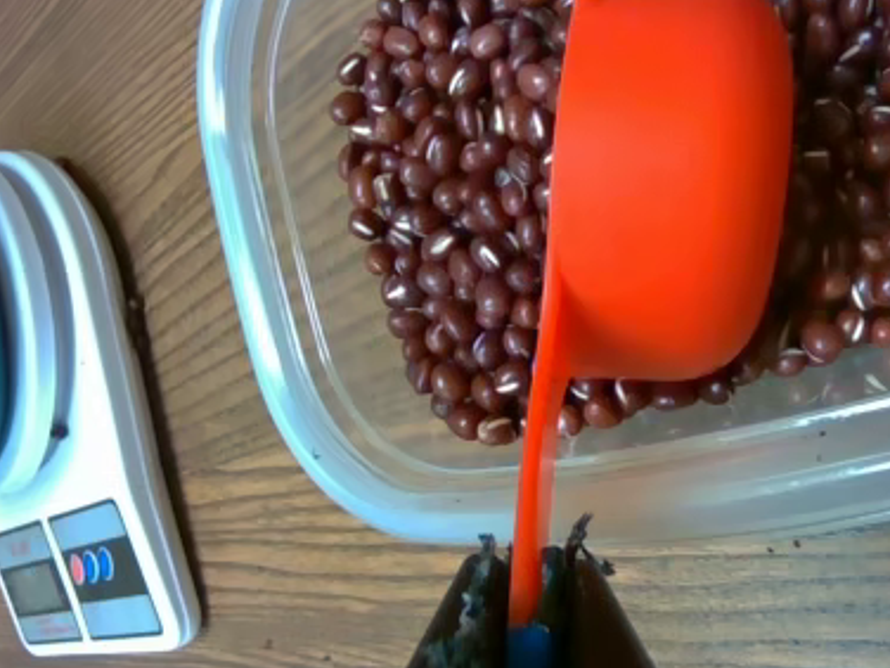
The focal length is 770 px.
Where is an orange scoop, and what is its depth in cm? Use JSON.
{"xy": [673, 110], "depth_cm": 9.8}
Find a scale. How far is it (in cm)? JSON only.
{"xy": [74, 508], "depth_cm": 30.9}
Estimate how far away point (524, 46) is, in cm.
13.3
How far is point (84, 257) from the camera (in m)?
0.295
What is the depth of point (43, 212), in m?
0.298
